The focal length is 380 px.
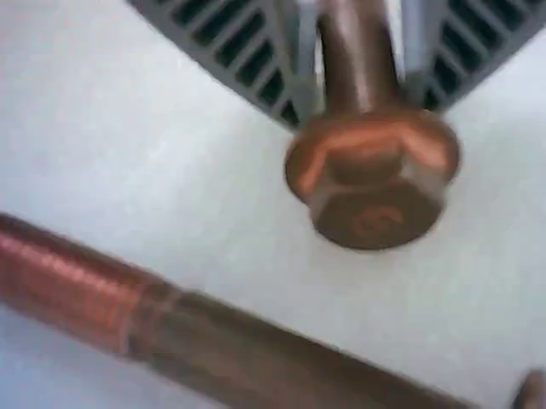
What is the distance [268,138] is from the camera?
0.130 meters

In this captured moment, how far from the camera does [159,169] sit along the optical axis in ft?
0.442

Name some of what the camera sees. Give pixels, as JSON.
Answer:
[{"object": "copper bolt", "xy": [371, 184]}]
